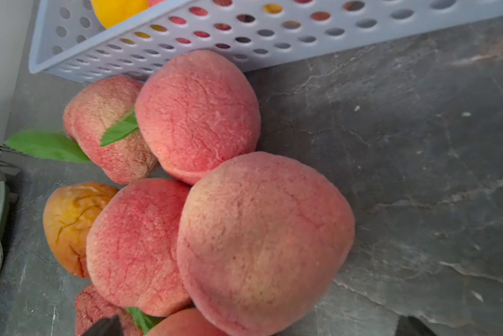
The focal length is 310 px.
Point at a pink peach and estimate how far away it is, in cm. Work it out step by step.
Location: (198, 104)
Endpoints: (146, 141), (249, 84)
Size in the image = √((249 − 146)² + (141 − 84)²) = 118 px
Real size ≈ 5.8 cm
Distance from the camera = focal length × real size ÷ size in the image = 310 × 5.8 ÷ 118 = 15.2 cm
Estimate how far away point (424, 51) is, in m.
0.143
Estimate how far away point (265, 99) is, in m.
0.196
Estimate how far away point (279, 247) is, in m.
0.107
